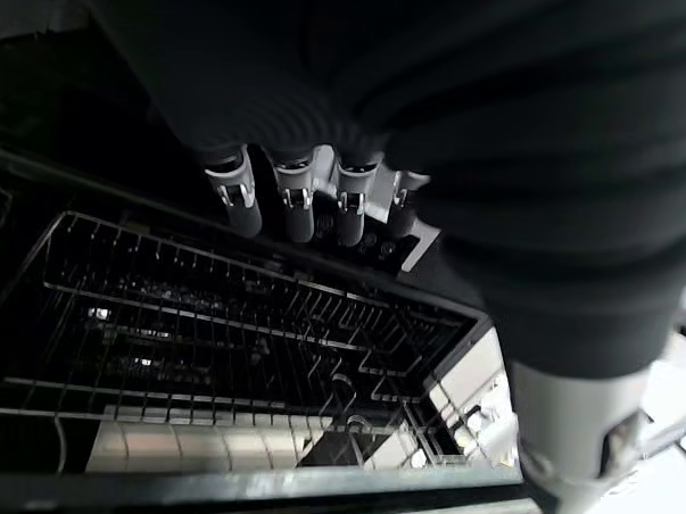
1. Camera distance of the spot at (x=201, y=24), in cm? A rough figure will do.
Roughly 7 cm.
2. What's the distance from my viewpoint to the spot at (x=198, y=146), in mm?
It's about 102 mm away.
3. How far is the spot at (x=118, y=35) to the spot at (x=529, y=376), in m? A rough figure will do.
About 0.11 m apart.
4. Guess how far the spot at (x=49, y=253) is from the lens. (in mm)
I'd estimate 333 mm.
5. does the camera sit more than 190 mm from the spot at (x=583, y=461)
Nope.
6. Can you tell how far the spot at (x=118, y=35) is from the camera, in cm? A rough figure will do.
Roughly 7 cm from the viewpoint.
